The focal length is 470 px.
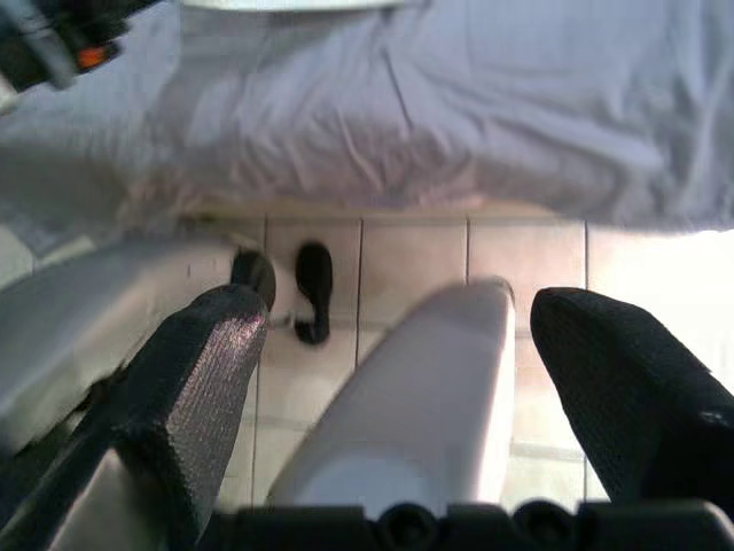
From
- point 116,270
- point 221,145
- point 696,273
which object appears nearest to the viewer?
point 116,270

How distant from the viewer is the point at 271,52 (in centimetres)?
37.7

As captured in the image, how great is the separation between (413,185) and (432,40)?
11.7 centimetres

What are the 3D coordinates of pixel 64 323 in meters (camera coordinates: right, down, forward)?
(-0.179, 0.028, 0.278)

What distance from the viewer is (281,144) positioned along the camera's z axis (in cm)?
38.5

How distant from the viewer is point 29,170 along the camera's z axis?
0.476m

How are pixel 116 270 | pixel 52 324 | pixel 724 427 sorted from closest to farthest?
pixel 724 427 < pixel 52 324 < pixel 116 270

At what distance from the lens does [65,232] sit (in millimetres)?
582

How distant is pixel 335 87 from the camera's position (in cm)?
36.3

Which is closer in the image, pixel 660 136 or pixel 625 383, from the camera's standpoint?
pixel 625 383

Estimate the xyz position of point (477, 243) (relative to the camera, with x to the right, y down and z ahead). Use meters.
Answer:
(0.187, -0.051, 0.770)

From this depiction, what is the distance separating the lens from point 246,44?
0.383 metres

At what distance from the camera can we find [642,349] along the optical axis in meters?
0.072

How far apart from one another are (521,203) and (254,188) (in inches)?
10.00

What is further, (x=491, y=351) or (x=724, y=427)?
(x=491, y=351)

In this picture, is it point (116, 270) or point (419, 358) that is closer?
point (419, 358)

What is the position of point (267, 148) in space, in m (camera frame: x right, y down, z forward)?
(-0.081, -0.106, 0.390)

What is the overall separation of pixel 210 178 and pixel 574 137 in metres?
0.315

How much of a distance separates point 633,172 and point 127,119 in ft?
1.394

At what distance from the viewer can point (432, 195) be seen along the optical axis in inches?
17.04

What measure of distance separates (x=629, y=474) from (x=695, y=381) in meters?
0.018

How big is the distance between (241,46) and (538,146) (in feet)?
0.832

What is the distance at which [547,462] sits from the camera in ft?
2.429
